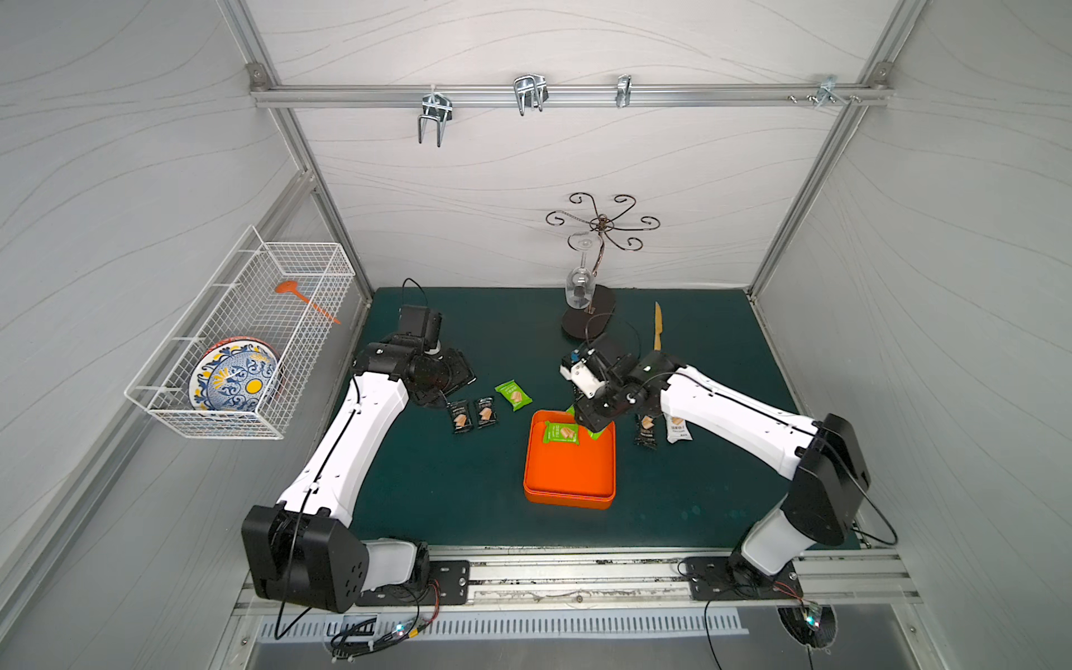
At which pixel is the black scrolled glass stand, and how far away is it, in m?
(588, 324), 1.162 m
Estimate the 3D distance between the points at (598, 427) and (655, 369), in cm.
18.6
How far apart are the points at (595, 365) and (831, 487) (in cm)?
33.5
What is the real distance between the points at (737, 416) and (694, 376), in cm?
7.6
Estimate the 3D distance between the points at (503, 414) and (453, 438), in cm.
12.8
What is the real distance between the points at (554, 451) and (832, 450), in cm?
55.8
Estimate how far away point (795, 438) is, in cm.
46.9
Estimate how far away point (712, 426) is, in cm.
52.7
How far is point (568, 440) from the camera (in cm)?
91.8
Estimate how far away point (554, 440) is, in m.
0.92
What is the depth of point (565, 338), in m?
1.14
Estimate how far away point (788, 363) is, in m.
1.13
